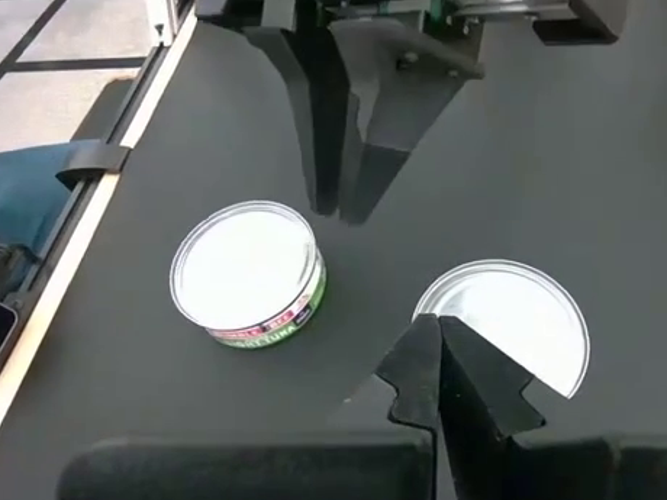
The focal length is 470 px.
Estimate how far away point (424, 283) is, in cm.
28.7
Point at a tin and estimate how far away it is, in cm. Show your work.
Pixel: (247, 273)
Edges: (199, 325), (304, 221)
Apparent size = √((304 − 199)² + (325 − 221)²) = 148 px
Actual size ≈ 8.2 cm
Distance from the camera = focal length × actual size / apparent size = 470 × 8.2 / 148 = 26.0 cm
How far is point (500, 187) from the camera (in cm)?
32.0
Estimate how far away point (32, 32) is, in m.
2.12
